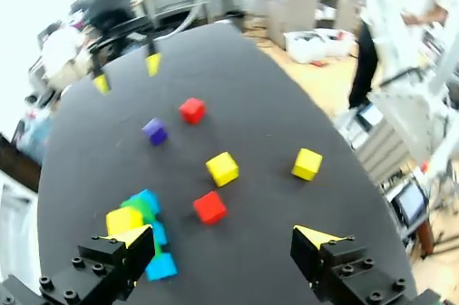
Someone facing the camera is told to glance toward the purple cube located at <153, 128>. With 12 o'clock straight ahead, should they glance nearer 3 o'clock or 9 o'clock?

3 o'clock

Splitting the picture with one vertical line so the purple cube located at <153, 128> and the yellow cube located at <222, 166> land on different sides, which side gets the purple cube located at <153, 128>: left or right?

left

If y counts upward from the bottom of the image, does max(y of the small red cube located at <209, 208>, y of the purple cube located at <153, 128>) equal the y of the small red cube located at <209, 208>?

no

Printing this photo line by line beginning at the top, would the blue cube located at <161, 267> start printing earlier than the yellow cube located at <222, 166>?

no

